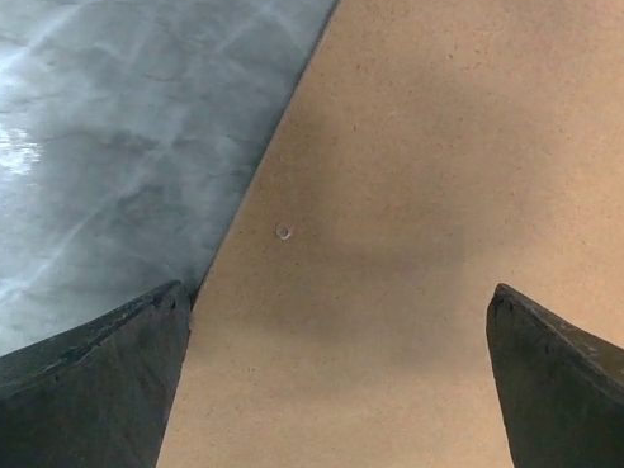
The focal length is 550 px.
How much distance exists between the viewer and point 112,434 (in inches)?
4.17

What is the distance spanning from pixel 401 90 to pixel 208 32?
50 millimetres

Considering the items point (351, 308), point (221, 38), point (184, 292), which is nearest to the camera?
point (221, 38)

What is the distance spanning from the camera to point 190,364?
16.6cm

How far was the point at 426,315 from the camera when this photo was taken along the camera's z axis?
0.584 ft

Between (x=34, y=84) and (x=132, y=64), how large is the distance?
21 mm

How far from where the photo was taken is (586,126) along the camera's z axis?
15.8 cm

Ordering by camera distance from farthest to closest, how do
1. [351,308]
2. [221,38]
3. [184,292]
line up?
[351,308] → [184,292] → [221,38]

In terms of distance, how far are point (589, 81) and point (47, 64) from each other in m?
0.140

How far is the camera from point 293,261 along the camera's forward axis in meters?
0.158

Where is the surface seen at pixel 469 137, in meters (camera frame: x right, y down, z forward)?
(0.045, -0.027, 0.151)

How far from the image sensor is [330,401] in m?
0.186

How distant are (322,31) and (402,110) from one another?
1.17 inches

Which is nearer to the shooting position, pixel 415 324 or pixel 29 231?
pixel 29 231

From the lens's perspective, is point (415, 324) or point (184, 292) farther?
point (415, 324)

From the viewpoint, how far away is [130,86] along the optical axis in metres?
0.128

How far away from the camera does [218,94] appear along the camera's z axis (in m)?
0.132

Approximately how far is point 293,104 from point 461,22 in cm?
4.8

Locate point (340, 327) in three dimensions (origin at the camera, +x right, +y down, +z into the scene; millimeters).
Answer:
(9, 29, 173)

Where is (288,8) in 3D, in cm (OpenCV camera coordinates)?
(-0.5, -5.2, 12.6)

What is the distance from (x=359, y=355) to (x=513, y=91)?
0.310ft

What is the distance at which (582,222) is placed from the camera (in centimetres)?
17.5
